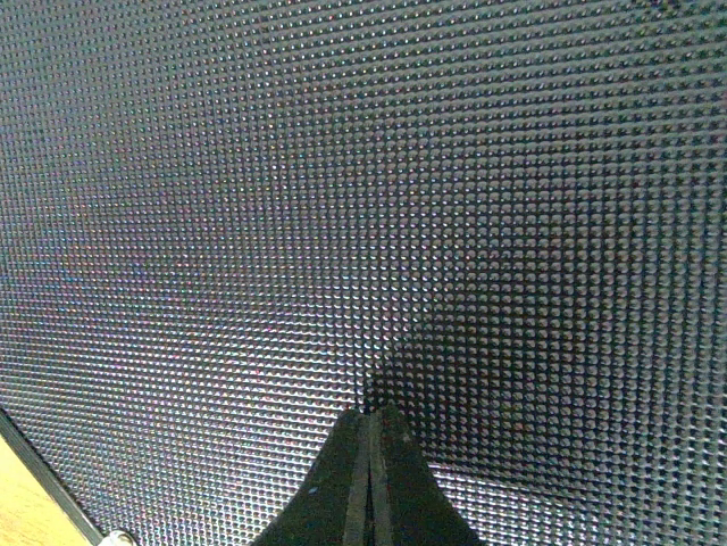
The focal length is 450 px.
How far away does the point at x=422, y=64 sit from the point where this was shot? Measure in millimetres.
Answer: The depth is 76mm.
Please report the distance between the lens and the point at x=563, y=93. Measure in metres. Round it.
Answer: Close to 0.07m.
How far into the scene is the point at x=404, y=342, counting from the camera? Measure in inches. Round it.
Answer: 3in from the camera.
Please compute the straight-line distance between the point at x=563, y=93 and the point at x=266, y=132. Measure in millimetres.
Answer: I'd say 56mm.
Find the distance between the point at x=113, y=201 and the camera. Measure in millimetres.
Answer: About 105mm from the camera.
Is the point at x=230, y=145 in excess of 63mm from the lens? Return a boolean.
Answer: True
